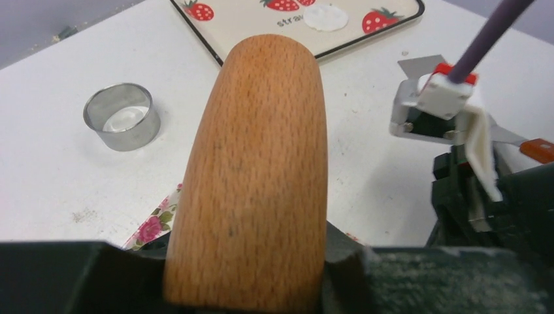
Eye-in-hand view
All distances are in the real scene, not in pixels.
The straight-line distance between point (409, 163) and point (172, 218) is 258 mm.
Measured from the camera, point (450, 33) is 443 mm away.
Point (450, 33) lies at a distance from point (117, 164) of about 512 mm.
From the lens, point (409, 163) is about 314 mm away.
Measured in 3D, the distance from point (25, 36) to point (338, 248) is 524 mm.
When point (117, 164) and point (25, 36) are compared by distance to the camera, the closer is point (117, 164).
